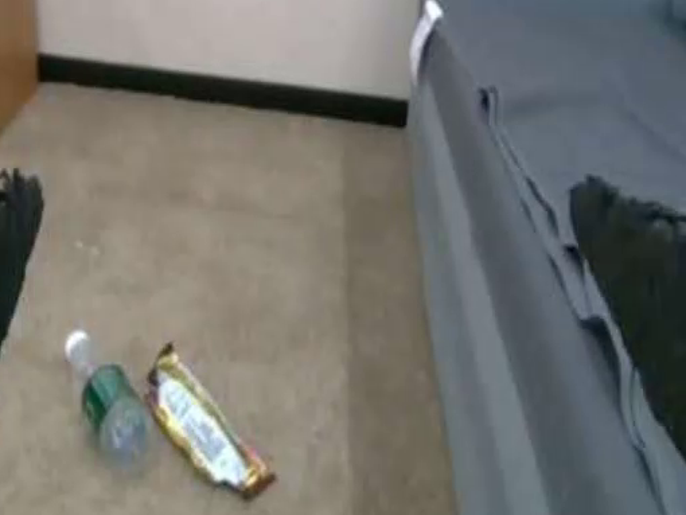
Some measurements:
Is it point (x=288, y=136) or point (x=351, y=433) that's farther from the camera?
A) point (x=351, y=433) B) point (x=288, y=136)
B

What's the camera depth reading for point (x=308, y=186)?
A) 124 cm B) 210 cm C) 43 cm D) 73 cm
A

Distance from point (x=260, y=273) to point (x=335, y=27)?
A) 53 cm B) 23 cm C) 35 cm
A

